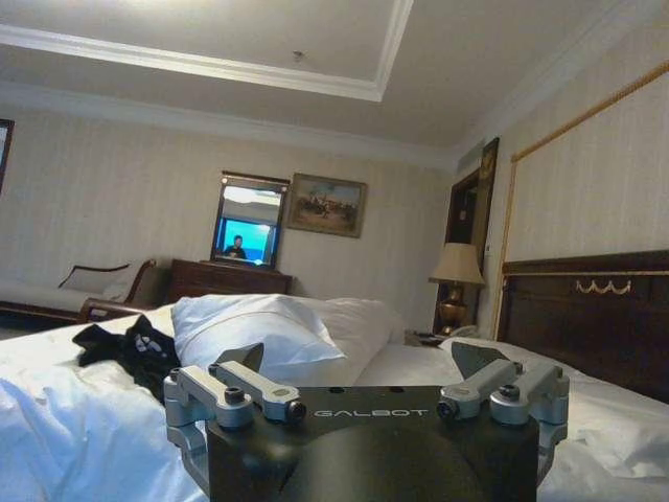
**what depth is pixel (525,86) at
Measure in m. Number only.**
2.87

**Which of the clothes at (131,346) and pixel (479,334) is the camera farther from?**
pixel (479,334)

**Give me the range from the camera to pixel (597,99). Measure in m. Number only.**
2.07

**How far away from the viewer does pixel (117,417) sit (m)? Number only.**
0.80

**If I'm looking through this camera, how far away is pixel (233,224) (m)? Number only.**
4.35

